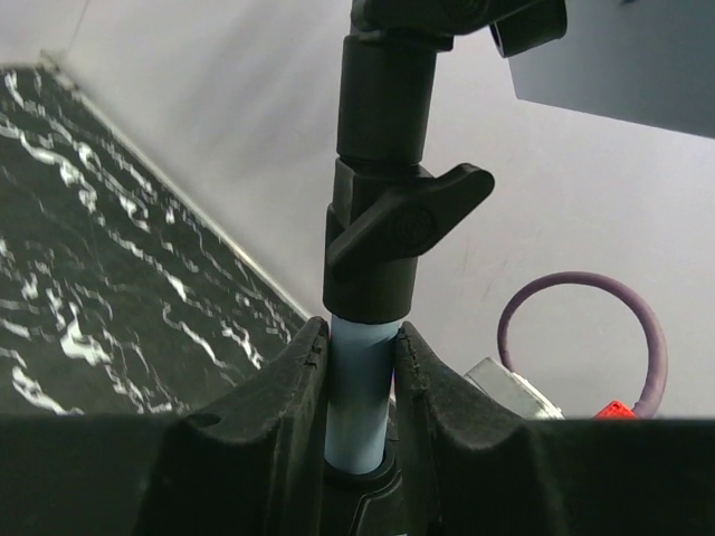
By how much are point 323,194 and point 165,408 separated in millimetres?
305

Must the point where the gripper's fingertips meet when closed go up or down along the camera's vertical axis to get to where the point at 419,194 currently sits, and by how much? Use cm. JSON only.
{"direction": "up", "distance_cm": 3.6}

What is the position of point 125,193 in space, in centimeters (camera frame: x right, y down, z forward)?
(-25.5, -8.2, 53.8)

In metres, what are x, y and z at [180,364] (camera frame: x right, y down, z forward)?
(-0.164, 0.090, 0.451)

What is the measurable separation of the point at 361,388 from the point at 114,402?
32.6 centimetres

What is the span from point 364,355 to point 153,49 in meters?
0.587

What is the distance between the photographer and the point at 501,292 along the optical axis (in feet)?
1.939

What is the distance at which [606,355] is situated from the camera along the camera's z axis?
0.589 metres

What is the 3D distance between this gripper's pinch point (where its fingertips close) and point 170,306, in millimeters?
386

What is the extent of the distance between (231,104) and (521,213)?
36.4 centimetres

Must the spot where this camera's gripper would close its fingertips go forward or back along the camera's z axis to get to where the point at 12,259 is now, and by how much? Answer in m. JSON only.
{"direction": "forward", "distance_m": 0.251}

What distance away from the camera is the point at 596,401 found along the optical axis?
621 millimetres

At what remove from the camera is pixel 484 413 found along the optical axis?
0.078 m

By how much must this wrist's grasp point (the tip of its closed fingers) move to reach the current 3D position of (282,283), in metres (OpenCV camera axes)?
(-0.101, 0.001, 0.495)

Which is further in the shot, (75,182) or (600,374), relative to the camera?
(600,374)

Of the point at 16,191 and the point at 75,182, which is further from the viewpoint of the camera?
the point at 75,182

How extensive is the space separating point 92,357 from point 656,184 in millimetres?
561

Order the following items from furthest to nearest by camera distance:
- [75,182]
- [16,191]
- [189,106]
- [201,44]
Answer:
[189,106], [201,44], [75,182], [16,191]

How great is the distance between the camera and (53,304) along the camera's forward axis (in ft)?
1.316

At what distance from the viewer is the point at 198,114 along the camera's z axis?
0.599 m

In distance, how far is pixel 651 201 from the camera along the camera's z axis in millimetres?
501

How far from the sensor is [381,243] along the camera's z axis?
0.117 m

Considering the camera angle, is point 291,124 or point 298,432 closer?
point 298,432

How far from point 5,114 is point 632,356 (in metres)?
0.744

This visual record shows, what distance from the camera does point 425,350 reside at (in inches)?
4.49

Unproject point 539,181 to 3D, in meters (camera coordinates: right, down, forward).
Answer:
(0.199, -0.095, 0.524)

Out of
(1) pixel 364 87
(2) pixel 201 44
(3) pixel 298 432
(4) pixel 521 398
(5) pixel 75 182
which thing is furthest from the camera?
(2) pixel 201 44
